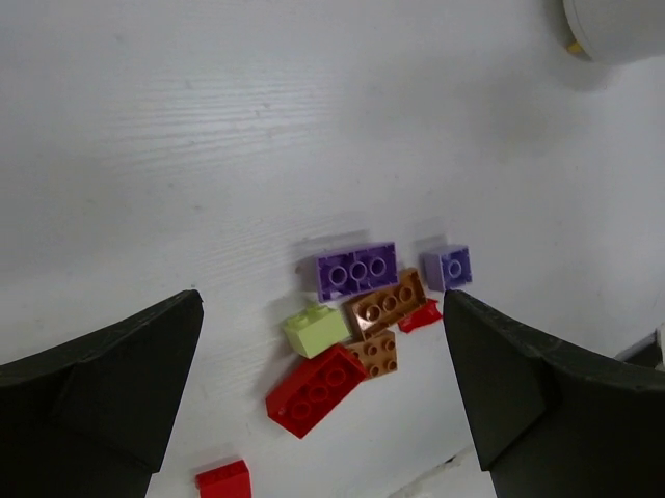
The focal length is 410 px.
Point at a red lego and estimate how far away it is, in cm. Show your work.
Location: (306, 396)
Endpoints: (278, 422), (350, 354)
Size in the image = sqrt((350 - 278)^2 + (422 - 354)^2) = 99 px
Actual size: about 6.5 cm
Distance from the camera = focal length * actual size / size in the image = 410 * 6.5 / 99 = 26.9 cm
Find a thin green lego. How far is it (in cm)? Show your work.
Location: (317, 327)
Endpoints: (291, 342), (339, 315)
Size in the image = sqrt((339 - 291)^2 + (342 - 315)^2) = 55 px
Actual size: about 3.7 cm
Distance from the camera = focal length * actual size / size in the image = 410 * 3.7 / 55 = 27.6 cm
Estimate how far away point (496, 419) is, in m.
0.101
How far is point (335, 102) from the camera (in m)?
0.289
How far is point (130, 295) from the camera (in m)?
0.237
